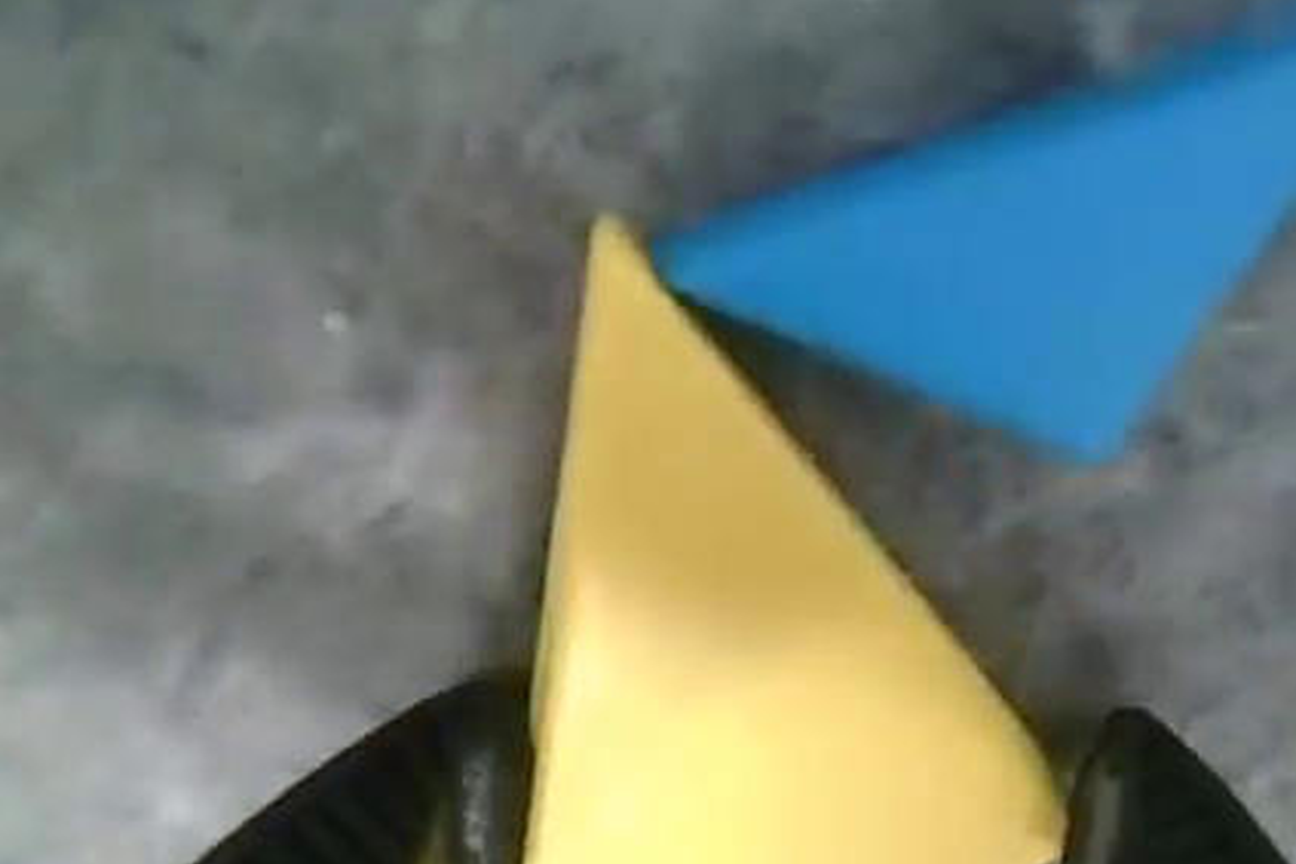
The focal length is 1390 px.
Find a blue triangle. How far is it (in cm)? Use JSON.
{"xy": [1055, 228], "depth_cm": 8.8}
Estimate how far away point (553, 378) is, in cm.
10.1
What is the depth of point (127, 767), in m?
0.120
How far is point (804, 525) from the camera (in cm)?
9.9
